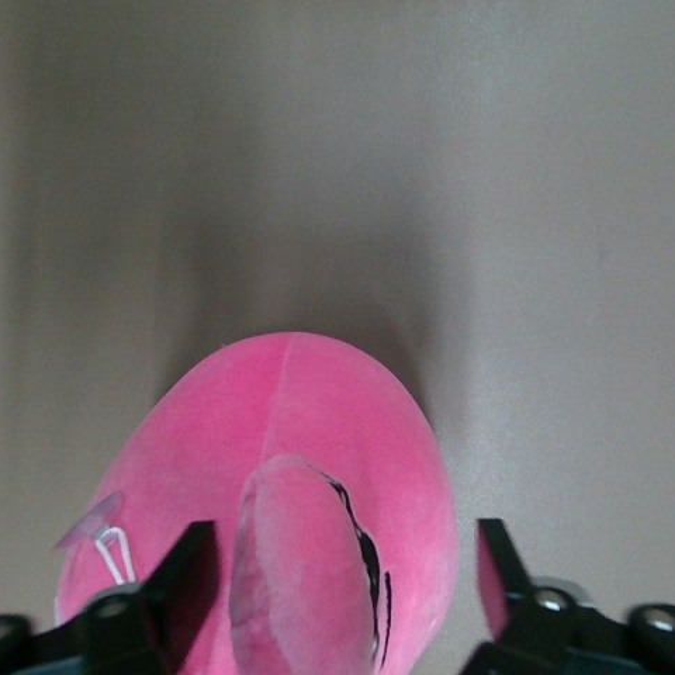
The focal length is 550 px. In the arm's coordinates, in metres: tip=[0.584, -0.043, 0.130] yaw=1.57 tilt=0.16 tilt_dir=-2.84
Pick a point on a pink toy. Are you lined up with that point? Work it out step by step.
Pink toy: at (310, 423)
Going straight down, the gripper lands at: (347, 537)
Offset right in the image ~ -0.013 m
Offset up in the image ~ 0.033 m
Image right, in the arm's axes = (cos(yaw), sin(yaw)) = (cos(1.57), sin(1.57)) = (0.001, 1.000)
Image up, in the arm's axes = (-sin(yaw), cos(yaw)) = (-1.000, 0.001)
Move = offset right * image right + offset up * image up = -0.013 * (0.001, 1.000) + 0.033 * (-1.000, 0.001) = (-0.033, -0.013) m
Goal = tip + move = (0.584, -0.043) + (-0.033, -0.013) = (0.551, -0.056) m
Distance to move = sqrt((-0.033)**2 + (-0.013)**2) = 0.035 m
Lined up (within 0.02 m)? 0.035 >= 0.02, so no
